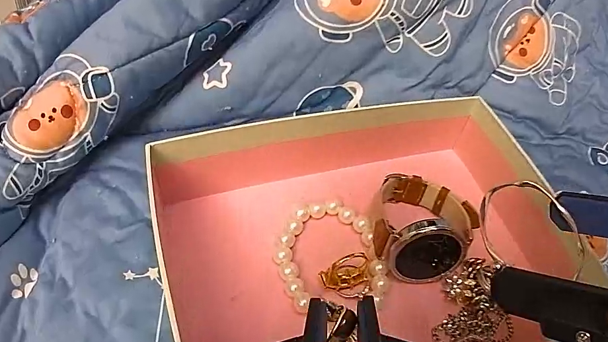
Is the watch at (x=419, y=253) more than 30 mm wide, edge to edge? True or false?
True

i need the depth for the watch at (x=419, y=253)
194 mm

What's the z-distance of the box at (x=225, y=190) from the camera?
222 mm

